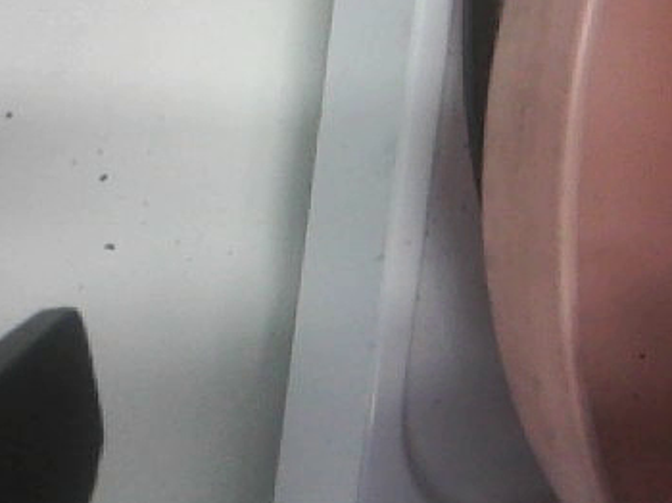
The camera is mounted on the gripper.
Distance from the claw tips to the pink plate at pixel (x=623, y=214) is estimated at 7.7 cm.
